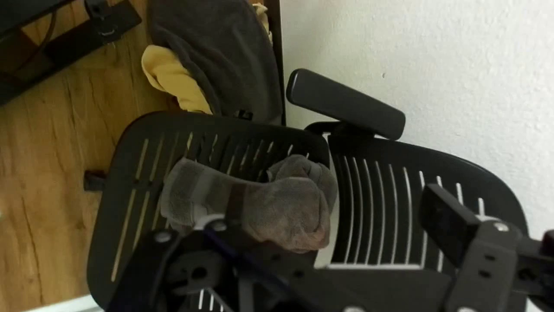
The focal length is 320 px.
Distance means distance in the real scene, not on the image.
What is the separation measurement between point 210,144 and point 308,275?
1.868 ft

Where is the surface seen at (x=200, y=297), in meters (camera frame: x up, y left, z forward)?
(-0.297, 0.163, 0.674)

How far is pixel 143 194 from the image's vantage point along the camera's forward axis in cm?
60.1

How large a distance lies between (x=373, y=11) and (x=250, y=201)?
0.518m

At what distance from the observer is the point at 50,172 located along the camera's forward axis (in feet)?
3.114

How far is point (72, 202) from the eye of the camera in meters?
0.984

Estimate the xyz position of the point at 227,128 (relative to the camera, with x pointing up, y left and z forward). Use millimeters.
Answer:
(60, 98, 632)

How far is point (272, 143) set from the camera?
69.3cm

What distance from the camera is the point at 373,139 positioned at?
547mm

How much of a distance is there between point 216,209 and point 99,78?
0.622 m

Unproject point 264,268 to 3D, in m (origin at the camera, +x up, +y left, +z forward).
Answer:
(-0.030, 0.003, 0.087)

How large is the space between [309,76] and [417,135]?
33.1 cm

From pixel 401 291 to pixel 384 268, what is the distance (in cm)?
1.0

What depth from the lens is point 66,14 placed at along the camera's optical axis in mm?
888

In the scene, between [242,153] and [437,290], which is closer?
[437,290]

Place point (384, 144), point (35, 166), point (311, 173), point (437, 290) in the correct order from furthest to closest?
1. point (35, 166)
2. point (311, 173)
3. point (384, 144)
4. point (437, 290)

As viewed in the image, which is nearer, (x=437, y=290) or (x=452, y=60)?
(x=437, y=290)

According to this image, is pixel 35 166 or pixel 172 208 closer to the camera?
pixel 172 208

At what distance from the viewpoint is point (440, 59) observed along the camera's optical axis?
596 millimetres

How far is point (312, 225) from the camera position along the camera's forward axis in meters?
0.635

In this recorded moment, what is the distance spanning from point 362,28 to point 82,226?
3.301ft

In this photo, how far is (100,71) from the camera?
3.167 feet

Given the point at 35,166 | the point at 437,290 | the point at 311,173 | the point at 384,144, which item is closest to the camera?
the point at 437,290
